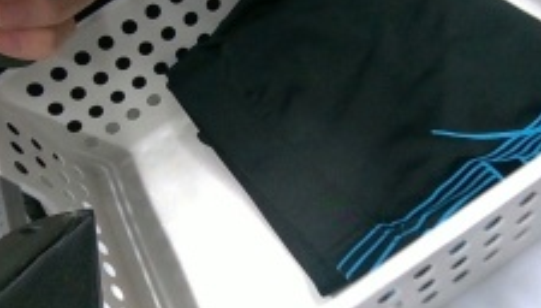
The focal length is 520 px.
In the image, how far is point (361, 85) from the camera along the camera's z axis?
0.911 ft

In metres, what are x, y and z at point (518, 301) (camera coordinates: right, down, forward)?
(0.104, 0.062, 0.210)

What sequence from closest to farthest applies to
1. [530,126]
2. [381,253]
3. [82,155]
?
[381,253] → [530,126] → [82,155]

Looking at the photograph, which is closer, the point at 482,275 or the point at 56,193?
the point at 482,275

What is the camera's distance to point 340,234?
0.222 metres

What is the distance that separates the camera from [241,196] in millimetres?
287

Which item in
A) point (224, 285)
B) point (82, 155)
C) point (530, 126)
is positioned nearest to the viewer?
point (530, 126)

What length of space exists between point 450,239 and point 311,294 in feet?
0.352

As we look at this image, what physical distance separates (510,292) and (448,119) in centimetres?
8.4

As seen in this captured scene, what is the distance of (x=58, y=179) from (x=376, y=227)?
0.168m

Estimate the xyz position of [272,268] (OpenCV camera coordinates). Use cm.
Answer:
(0.1, 5.7, 25.7)

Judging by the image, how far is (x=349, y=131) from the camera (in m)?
0.263

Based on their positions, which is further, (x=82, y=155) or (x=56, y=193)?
(x=82, y=155)

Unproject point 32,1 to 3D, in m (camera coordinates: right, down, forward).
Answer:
(-0.090, -0.057, 0.206)

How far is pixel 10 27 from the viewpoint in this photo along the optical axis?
21.1cm

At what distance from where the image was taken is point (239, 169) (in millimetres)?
268

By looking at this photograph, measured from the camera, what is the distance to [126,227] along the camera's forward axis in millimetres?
299

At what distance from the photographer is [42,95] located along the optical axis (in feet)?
0.939

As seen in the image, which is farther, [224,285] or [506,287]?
[224,285]

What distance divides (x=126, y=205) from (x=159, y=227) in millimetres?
28

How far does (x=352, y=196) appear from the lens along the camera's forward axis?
0.777 feet

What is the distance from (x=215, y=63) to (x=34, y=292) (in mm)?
234

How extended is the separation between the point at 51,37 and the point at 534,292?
226 millimetres
